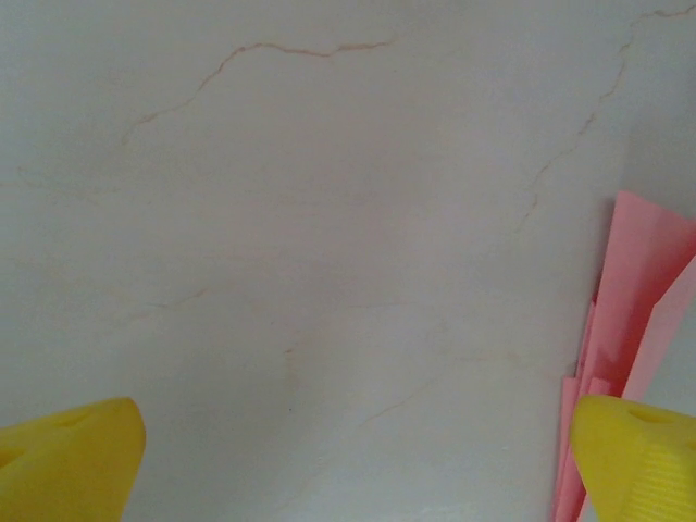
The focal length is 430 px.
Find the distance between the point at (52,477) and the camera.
Approximately 6.8 cm
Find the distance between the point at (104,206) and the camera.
Approximately 16.1 cm
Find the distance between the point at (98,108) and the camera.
Approximately 16.3 cm
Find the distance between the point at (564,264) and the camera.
Approximately 22.1 cm
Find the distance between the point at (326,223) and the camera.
Approximately 18.5 cm
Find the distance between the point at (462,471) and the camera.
Approximately 19.3 cm
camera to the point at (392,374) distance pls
Approximately 18.7 cm
